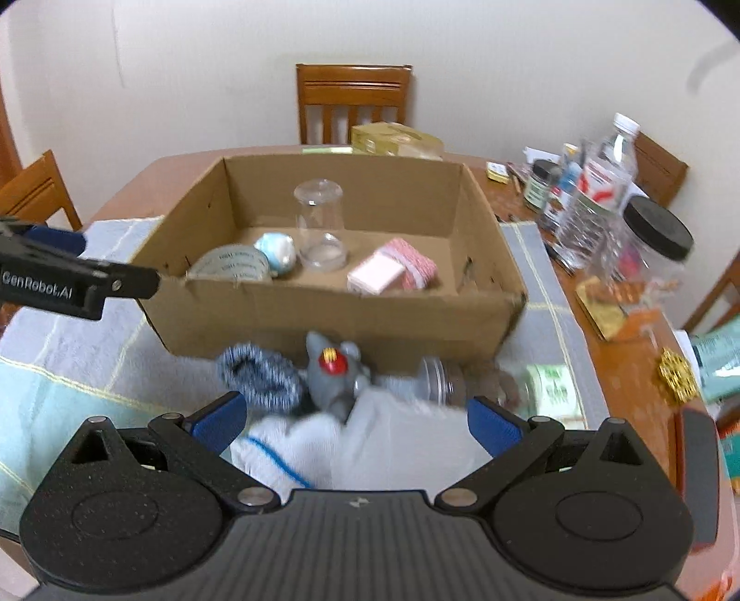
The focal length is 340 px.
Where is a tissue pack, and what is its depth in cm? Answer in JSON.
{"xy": [397, 136], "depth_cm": 47.0}
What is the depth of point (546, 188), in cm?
43.8
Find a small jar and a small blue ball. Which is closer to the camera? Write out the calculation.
Small jar: pixel (439, 378), depth ≈ 22.5 cm
Small blue ball: pixel (276, 248), depth ≈ 33.2 cm
Comparison: 22.5 < 33.2
Closer: small jar
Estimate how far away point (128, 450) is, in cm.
6.1
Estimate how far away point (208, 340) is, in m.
0.257
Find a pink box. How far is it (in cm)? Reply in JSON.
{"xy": [374, 273], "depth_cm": 25.1}
